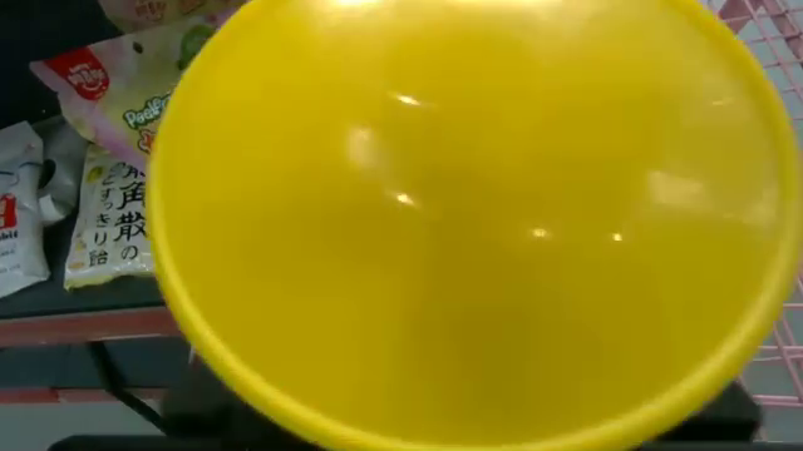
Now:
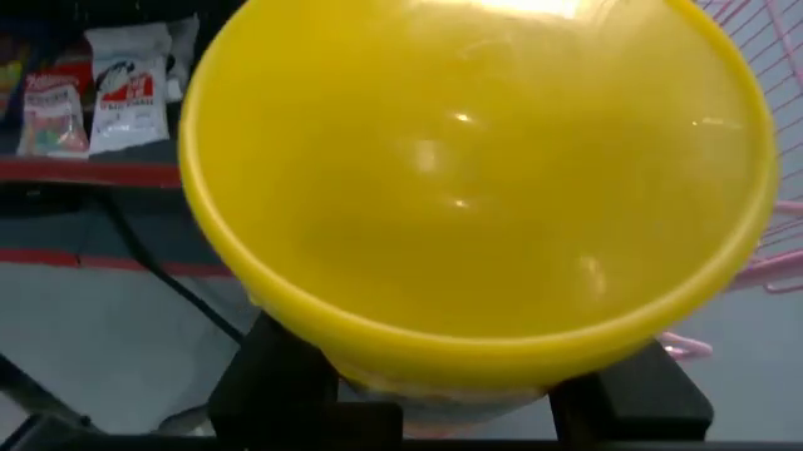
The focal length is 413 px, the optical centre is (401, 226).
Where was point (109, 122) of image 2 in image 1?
out of view
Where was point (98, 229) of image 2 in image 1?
[72, 358]
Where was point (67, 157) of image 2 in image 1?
out of view
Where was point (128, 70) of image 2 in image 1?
out of view
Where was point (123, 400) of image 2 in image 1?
out of view
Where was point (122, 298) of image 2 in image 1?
[108, 436]
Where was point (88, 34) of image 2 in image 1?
out of view
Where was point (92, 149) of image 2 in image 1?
out of view
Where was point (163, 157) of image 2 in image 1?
[38, 307]
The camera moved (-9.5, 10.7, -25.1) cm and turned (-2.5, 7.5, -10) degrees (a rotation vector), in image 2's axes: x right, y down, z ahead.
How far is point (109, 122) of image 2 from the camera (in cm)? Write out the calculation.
Same point in image 1: out of view, so can't triangulate
Estimated depth ≈ 66.3 cm
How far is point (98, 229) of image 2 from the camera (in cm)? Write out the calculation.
Same point in image 1: (72, 358)
Lens distortion: small
Without the rotation = (72, 358) rotated by (2.5, -7.5, 10) degrees = (-42, 283)
Shift in x = -42 - 98 = -140 px
Pixels from centre = -42 - 401 = -443 px
Depth = (focal length · move right - pixels from centre · move ahead) / shift = (413 · (-9.5) - (-443) · (-25.1)) / (-140) = (-3923.5 - 11119.3) / (-140) = -15042.8 / (-140) = 107.4 cm
